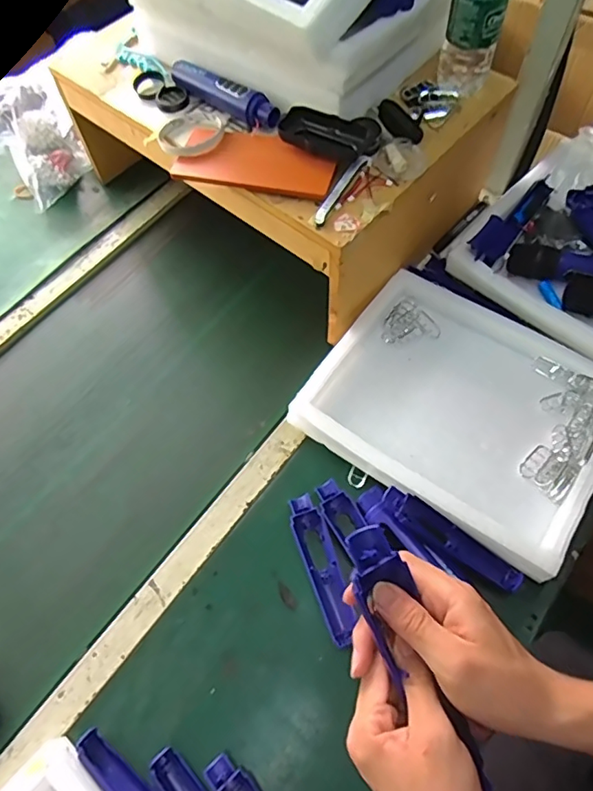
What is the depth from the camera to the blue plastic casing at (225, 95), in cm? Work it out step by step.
Opposite edges: (172, 65), (277, 124)
Actual size across the view ≈ 15.6 cm
Apparent size = √((277 - 172)² + (124 - 65)²) = 120 px
Focal length ≈ 530 px
Distance = focal length · actual size / apparent size = 530 · 15.6 / 120 = 68.9 cm
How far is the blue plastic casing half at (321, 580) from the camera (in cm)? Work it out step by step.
Opposite edges: (293, 499), (348, 647)
Actual size across the view ≈ 18.3 cm
Apparent size = √((348 - 293)² + (647 - 499)²) = 158 px
Distance = focal length · actual size / apparent size = 530 · 18.3 / 158 = 61.4 cm
